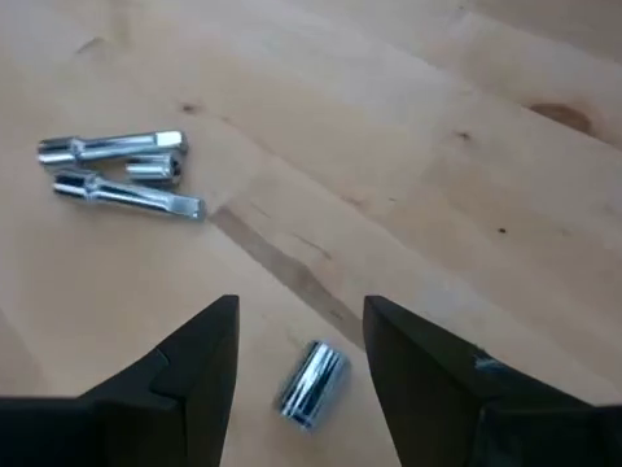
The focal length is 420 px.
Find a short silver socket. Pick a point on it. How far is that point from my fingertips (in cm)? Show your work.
Where the fingertips would meet: at (304, 307), depth ≈ 10.9 cm
Short silver socket: at (310, 380), depth ≈ 13.4 cm
Ahead = object depth - fingertip depth = 13.4 - 10.9 = 2.5 cm
Right of the fingertips ≈ 0.4 cm
Down from the fingertips ≈ 2.8 cm
Distance = √(ahead² + right² + down²) = √(2.5² + 0.4² + 2.8²) = 3.8 cm
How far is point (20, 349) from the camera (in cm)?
17.0
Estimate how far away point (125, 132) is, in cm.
21.8
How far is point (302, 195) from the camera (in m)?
0.182
